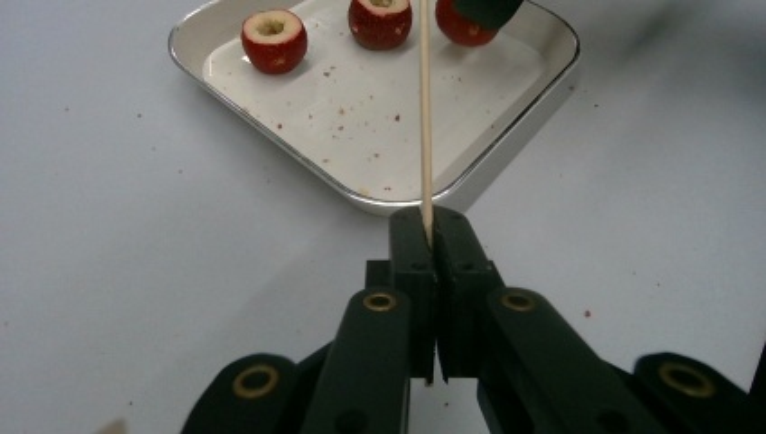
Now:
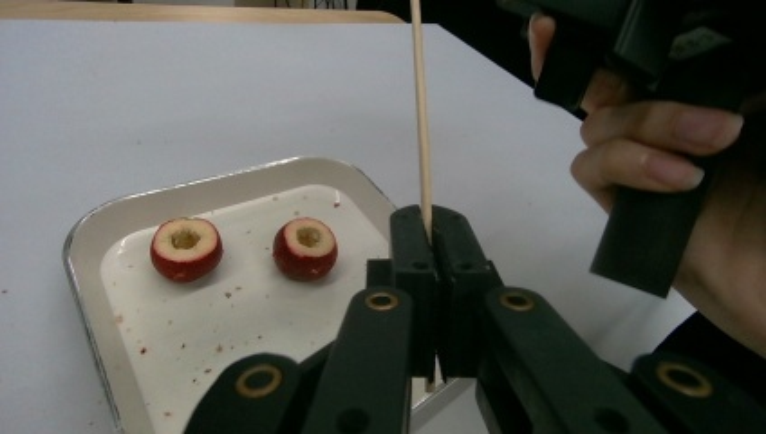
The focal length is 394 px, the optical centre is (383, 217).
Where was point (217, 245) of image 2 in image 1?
[302, 28]
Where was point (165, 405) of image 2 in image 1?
[320, 155]
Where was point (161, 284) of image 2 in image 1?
[265, 80]
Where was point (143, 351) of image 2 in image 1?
[280, 126]
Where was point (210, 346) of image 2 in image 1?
[333, 111]
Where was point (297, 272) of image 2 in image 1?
[381, 37]
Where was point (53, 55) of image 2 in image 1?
out of view
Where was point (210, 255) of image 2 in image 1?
[299, 37]
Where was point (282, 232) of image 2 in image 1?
[356, 1]
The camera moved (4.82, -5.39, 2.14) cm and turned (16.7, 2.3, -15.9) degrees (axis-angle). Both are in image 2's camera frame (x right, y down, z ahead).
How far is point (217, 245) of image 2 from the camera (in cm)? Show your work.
Match in image 1: (302, 28)
Lens distortion: small
With the camera's turn undone = (302, 28) rotated by (-16.7, -2.3, 15.9) degrees = (329, 138)
Disparity in x = 329 - 217 = 112 px
Pixels from centre = 329 - 383 = -54 px
Depth = (focal length * move right - pixels from centre * move ahead) / disparity = (394 * 4.82 - (-54) * 2.14) / 112 = (1899.08 - (-115.56)) / 112 = 2014.64 / 112 = 18.0 cm
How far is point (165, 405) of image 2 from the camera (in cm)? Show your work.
Match in image 1: (320, 155)
Lens distortion: small
With the camera's turn undone = (320, 155) rotated by (-16.7, -2.3, 15.9) degrees = (308, 252)
Disparity in y = 252 - 405 = -153 px
Pixels from centre = 252 - 217 = 35 px
Depth = (focal length * move down - pixels from centre * move ahead) / disparity = (394 * (-5.39) - 35 * 2.14) / (-153) = (-2123.66 - 74.9) / (-153) = -2198.56 / (-153) = 14.4 cm
